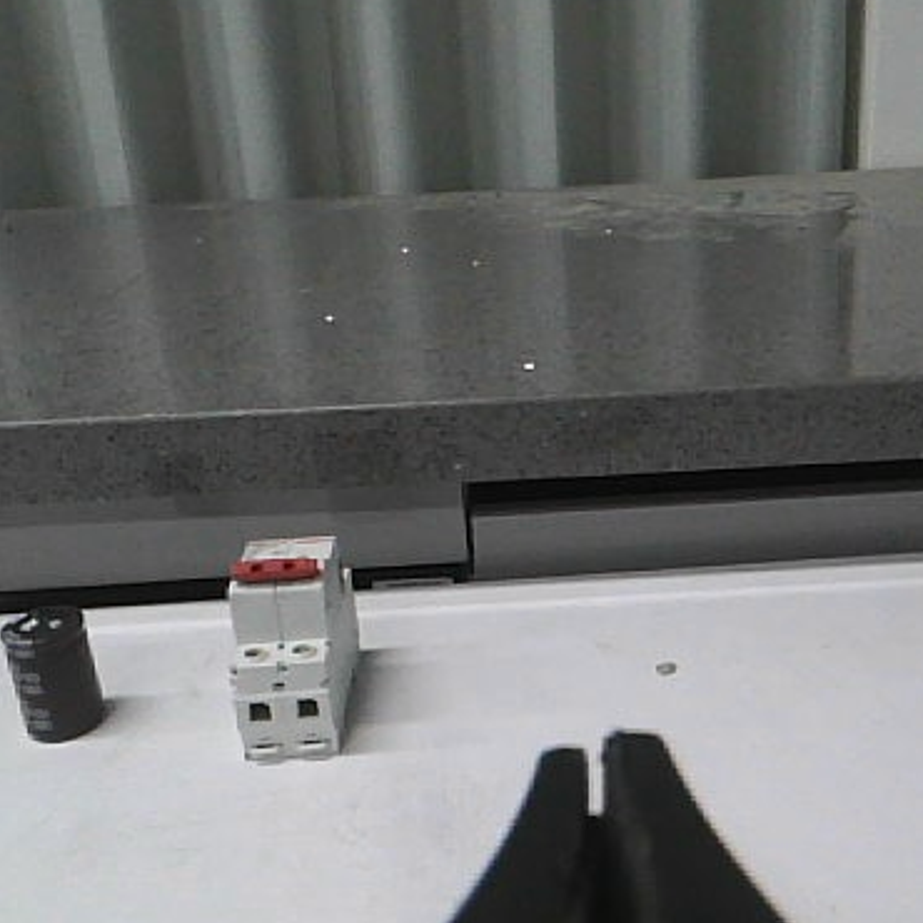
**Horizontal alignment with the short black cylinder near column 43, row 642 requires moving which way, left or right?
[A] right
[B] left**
[B]

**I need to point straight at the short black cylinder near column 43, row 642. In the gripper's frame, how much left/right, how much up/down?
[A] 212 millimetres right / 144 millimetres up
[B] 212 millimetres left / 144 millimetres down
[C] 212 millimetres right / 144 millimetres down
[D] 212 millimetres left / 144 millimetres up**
[B]

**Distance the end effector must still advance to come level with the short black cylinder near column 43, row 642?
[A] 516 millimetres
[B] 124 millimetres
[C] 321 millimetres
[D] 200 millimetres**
[C]

